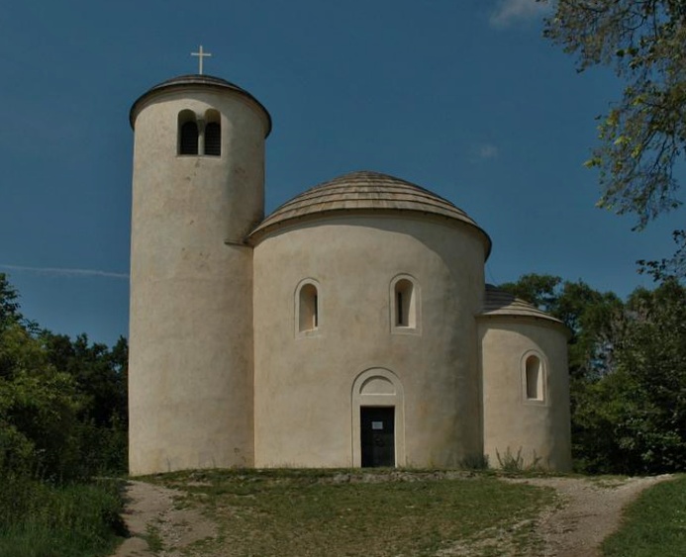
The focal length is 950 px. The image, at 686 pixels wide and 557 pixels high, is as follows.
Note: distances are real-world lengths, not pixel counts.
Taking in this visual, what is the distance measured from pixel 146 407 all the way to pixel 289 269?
5508 mm

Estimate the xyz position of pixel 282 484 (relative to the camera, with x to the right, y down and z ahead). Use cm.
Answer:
(-136, 463, 2127)

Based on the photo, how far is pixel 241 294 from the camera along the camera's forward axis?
26.6 m

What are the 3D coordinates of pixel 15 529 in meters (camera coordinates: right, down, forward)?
(-4.95, 3.80, 14.29)

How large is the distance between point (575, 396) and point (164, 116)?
18734 millimetres

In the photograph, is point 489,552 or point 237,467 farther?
point 237,467

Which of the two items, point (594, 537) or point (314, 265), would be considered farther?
point (314, 265)

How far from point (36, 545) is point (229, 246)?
14.1 m

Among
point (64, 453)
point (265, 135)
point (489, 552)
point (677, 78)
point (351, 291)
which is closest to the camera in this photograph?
point (677, 78)

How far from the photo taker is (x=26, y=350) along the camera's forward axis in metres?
19.2

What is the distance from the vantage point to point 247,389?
2597 cm

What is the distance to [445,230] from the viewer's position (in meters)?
25.9

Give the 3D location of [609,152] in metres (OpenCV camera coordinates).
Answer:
(3.70, -1.75, 13.13)

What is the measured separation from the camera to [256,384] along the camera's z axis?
25875 mm

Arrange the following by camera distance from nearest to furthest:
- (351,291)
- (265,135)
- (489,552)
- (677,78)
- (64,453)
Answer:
(677,78) < (489,552) < (64,453) < (351,291) < (265,135)

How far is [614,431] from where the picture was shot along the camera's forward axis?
29.4 meters

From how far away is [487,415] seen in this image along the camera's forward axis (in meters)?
25.3

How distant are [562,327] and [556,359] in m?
0.96

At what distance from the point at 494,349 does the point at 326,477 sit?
260 inches

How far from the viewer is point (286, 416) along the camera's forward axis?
24.7 m

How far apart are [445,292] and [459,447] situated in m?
4.10

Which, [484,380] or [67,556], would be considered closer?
[67,556]

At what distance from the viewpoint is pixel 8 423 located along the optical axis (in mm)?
17672
